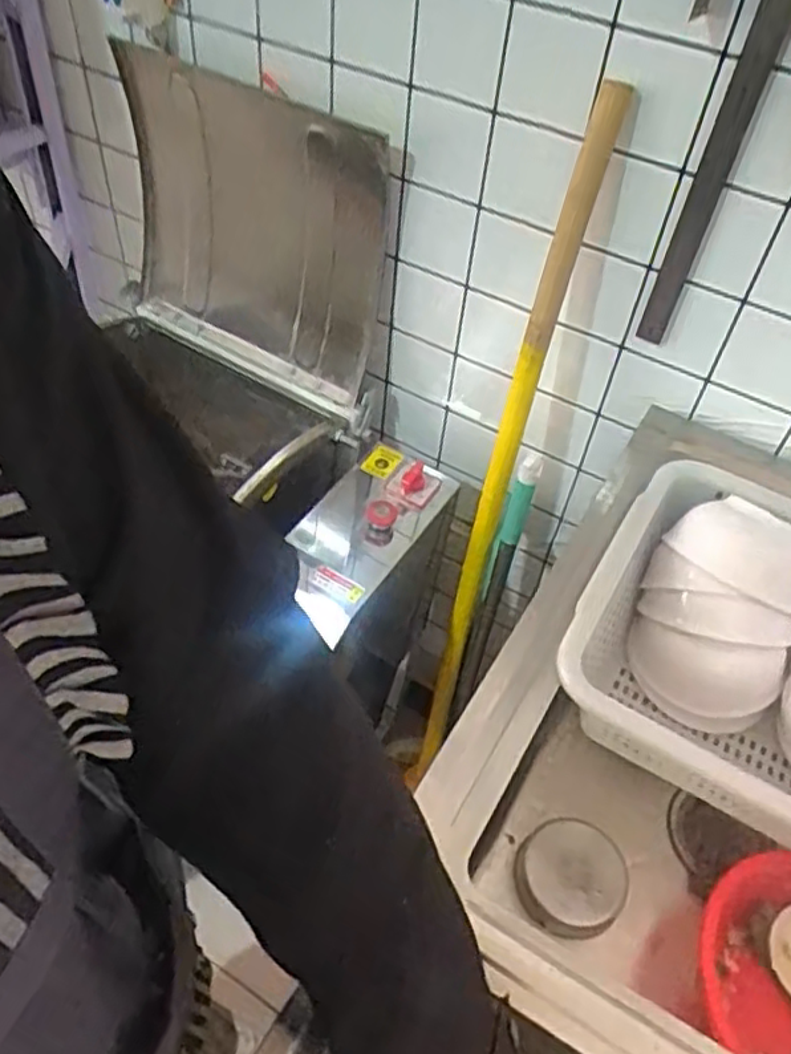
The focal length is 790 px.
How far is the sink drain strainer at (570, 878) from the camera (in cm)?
71.9
